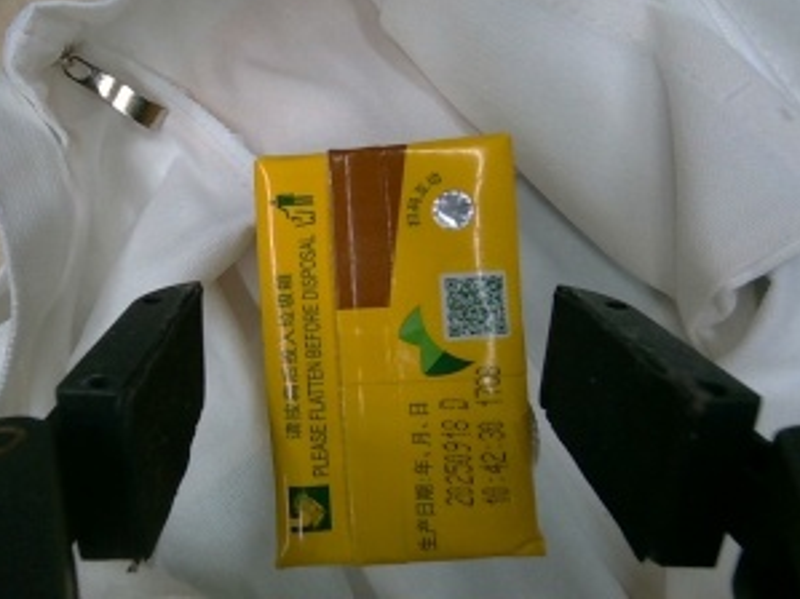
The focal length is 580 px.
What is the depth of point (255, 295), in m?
0.20
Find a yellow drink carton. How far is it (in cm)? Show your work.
Position in the image: (397, 351)
Edge pixels: (379, 147), (412, 560)
Size in pixels = sqrt((412 - 379)**2 + (560 - 147)**2) = 414 px
Physical size ~ 6.2 cm
Depth = focal length * physical size / size in pixels = 580 * 6.2 / 414 = 8.7 cm
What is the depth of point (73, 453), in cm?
6.7
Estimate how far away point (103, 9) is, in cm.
14.2
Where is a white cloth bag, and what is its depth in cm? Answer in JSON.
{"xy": [608, 105], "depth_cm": 16.7}
